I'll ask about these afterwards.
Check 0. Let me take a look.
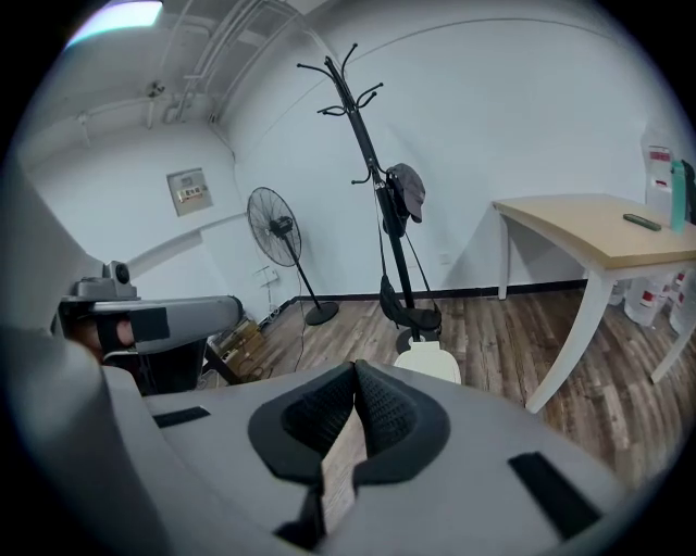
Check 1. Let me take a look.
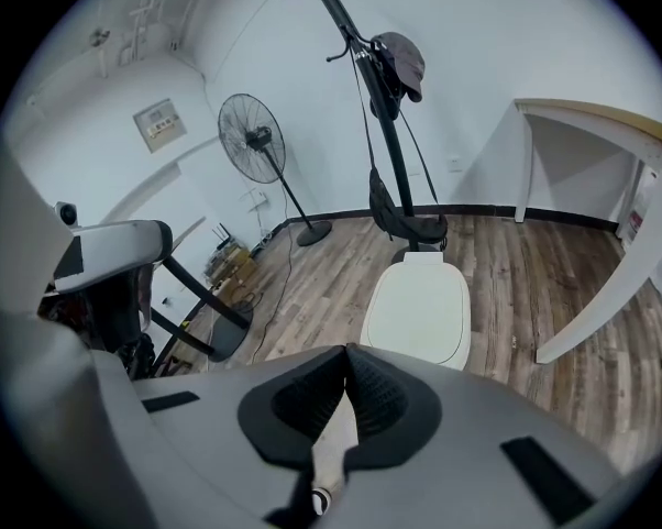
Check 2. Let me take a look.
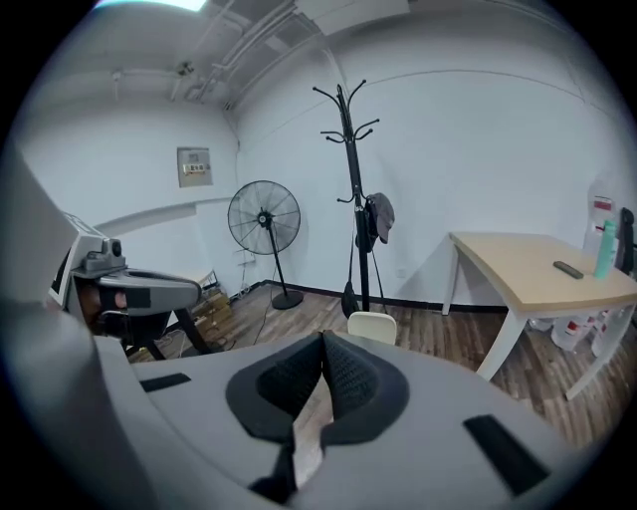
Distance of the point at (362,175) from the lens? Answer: Maybe 127.3cm.
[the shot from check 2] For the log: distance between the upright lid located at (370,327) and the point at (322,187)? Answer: Estimated: 138.9cm.
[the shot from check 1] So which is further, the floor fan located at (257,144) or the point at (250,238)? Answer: Probably the point at (250,238).
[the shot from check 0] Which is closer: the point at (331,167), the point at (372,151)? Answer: Going with the point at (372,151).
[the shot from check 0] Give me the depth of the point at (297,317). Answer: Its depth is about 203.0cm.
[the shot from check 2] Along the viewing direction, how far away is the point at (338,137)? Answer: About 124.3cm from the camera.
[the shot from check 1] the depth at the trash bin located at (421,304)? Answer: 33.7cm or so.
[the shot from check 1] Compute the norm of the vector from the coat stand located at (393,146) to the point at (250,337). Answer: Just about 139.4cm.
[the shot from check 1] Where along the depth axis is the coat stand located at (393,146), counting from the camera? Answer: It's 53.1cm away.
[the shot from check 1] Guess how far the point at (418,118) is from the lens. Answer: Roughly 75.6cm from the viewpoint.
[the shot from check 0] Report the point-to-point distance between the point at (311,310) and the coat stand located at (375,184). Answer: I get 169.1cm.
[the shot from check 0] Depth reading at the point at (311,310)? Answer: I'd say 204.0cm.
